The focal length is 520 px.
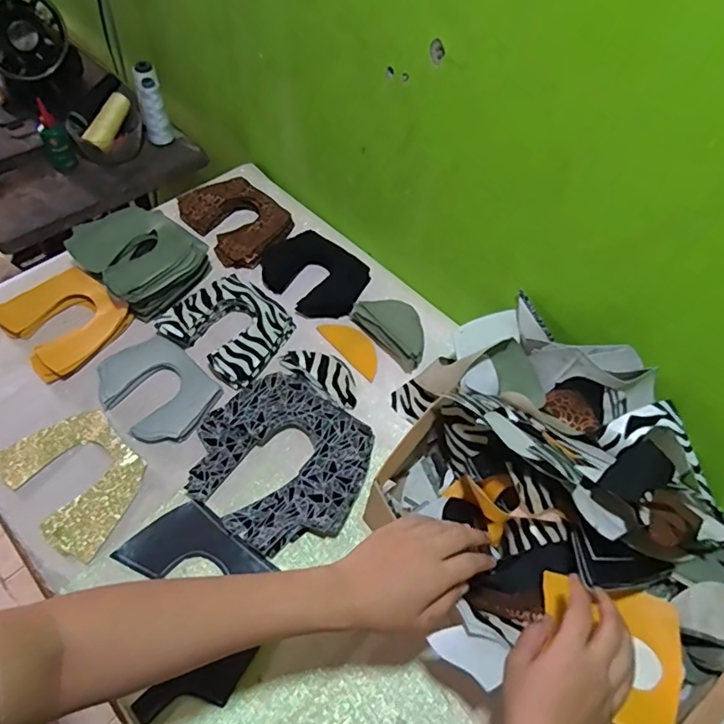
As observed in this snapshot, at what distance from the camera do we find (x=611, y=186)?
0.508m

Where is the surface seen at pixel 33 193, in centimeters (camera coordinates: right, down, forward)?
(-56.3, -28.9, 87.8)

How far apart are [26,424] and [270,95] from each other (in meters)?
0.587

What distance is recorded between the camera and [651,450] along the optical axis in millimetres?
548

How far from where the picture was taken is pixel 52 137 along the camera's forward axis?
2.788 feet

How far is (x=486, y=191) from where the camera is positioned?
0.617 m

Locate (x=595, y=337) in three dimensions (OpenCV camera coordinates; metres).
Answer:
(0.271, -0.029, 0.612)

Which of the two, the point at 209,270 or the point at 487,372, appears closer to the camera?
the point at 487,372

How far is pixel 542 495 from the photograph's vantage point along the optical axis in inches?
20.13

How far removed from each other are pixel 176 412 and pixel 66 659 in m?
0.358

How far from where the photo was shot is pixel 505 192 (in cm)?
60.1

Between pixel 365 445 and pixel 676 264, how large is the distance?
37.4 centimetres

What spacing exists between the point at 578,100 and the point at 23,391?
715mm

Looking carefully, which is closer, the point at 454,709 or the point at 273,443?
the point at 454,709

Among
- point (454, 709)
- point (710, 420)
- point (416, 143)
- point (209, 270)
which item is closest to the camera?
point (454, 709)

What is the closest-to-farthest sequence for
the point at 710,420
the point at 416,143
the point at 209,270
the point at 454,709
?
1. the point at 454,709
2. the point at 710,420
3. the point at 416,143
4. the point at 209,270

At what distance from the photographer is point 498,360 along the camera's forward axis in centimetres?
65.5

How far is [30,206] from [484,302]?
30.52 inches

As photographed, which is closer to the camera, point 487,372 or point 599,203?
point 599,203

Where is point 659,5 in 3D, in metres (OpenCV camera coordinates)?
(0.229, -0.275, 0.401)

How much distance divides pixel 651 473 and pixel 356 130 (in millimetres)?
547

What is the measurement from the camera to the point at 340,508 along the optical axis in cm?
58.8

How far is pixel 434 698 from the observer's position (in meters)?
0.517
